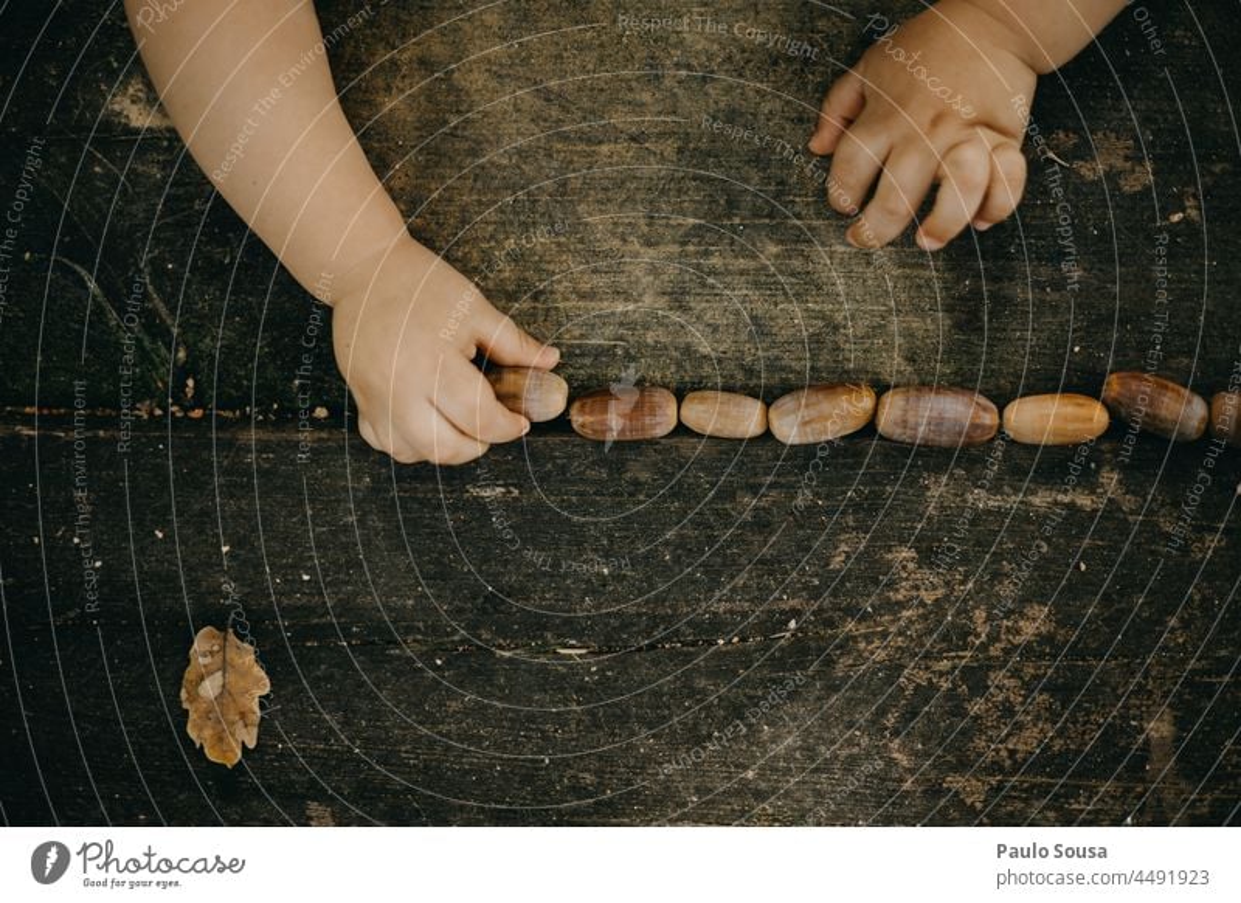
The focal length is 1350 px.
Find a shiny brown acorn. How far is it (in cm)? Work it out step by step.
Position in the image: (936, 416)
Opposite edges: (875, 413), (998, 421)
Size in pixels = sqrt((998 - 875)^2 + (421 - 413)^2) = 123 px
Real size ≈ 3.4 cm
Depth = focal length * real size / size in pixels = 1350 * 3.4 / 123 = 37.3 cm
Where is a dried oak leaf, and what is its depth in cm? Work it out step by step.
Position in the image: (222, 695)
Opposite edges: (217, 630), (230, 767)
Size in pixels = sqrt((230 - 217)^2 + (767 - 630)^2) = 138 px
Real size ≈ 3.8 cm
Depth = focal length * real size / size in pixels = 1350 * 3.8 / 138 = 37.2 cm
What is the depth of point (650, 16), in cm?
38.0
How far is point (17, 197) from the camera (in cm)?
37.9
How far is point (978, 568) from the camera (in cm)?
37.7
